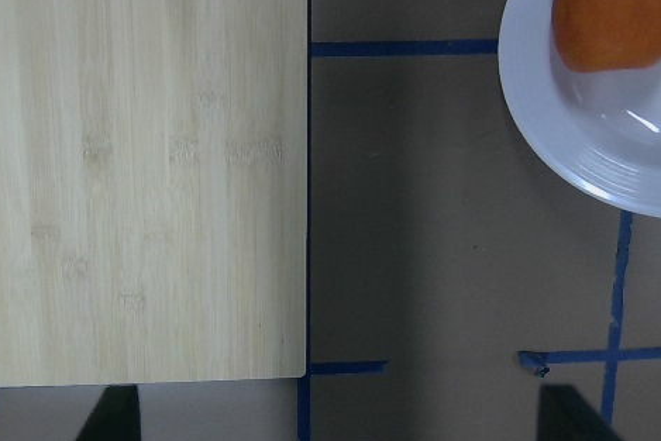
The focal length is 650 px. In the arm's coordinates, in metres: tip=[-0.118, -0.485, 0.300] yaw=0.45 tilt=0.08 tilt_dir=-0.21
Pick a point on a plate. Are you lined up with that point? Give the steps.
Plate: at (637, 137)
Spot straight below the gripper: (276, 182)
Error right in the image ≈ 0.260 m
Error up in the image ≈ 0.022 m
Image right, in the arm's axes = (cos(yaw), sin(yaw)) = (cos(0.45), sin(0.45)) = (0.900, 0.435)
Image up, in the arm's axes = (-sin(yaw), cos(yaw)) = (-0.435, 0.900)
Move = error right * image right + error up * image up = 0.260 * (0.900, 0.435) + 0.022 * (-0.435, 0.900) = (0.224, 0.133) m
New position = tip + move = (-0.118, -0.485) + (0.224, 0.133) = (0.106, -0.352) m
Length of the move = sqrt(0.224^2 + 0.133^2) = 0.261 m
Lined up (within 0.02 m)? 0.261 >= 0.02, so no
